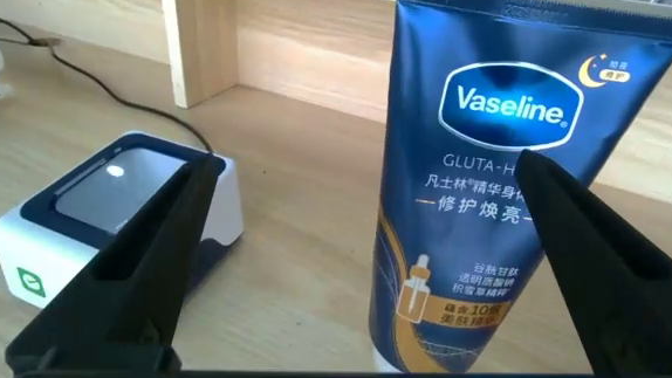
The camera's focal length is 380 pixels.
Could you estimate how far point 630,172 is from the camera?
Point 630,172 sits about 397mm away.
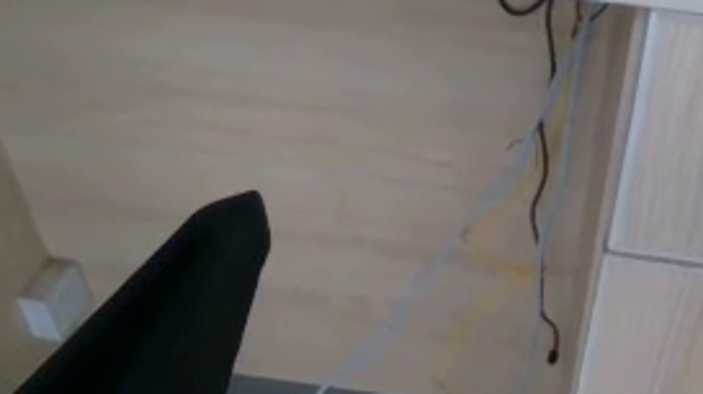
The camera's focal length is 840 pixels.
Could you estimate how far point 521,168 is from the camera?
Point 521,168 sits about 904mm away.
